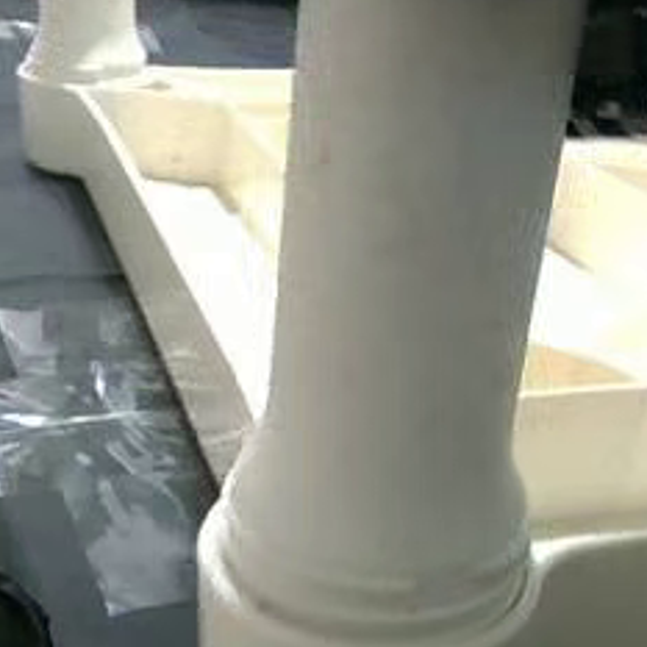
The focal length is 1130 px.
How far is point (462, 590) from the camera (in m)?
0.17
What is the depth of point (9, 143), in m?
0.49
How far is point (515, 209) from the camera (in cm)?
14.8
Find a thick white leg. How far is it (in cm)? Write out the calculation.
Pixel: (87, 37)
Edge pixels: (34, 41), (142, 51)
Span in pixels = sqrt((142 - 34)^2 + (51 - 41)^2) = 108 px
Physical span: about 4.2 cm
Depth = focal length * physical span / span in pixels = 1130 * 4.2 / 108 = 43.9 cm
